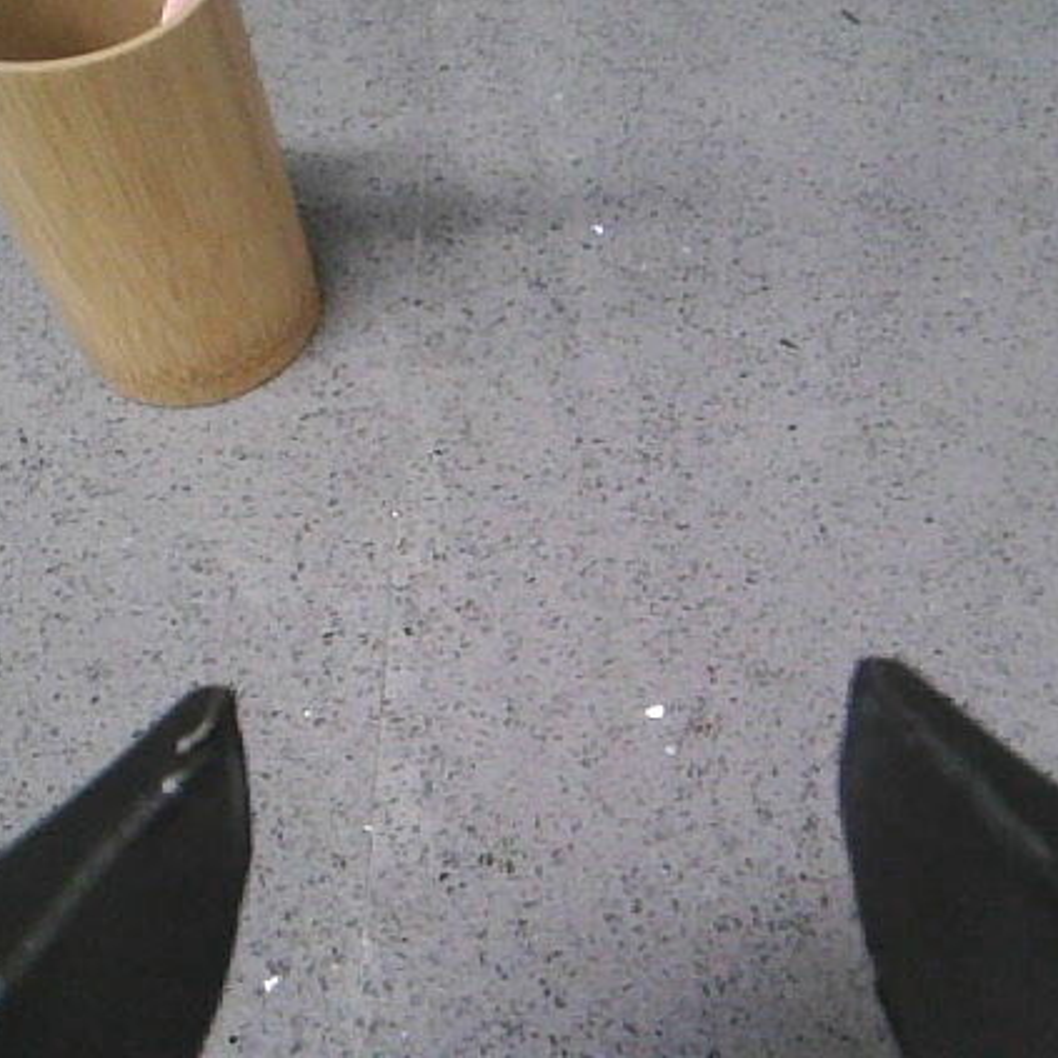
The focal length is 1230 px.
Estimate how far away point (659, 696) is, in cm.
32.3
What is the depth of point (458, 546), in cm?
35.3
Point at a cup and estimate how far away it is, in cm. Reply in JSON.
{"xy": [118, 126], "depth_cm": 29.6}
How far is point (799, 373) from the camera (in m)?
0.39
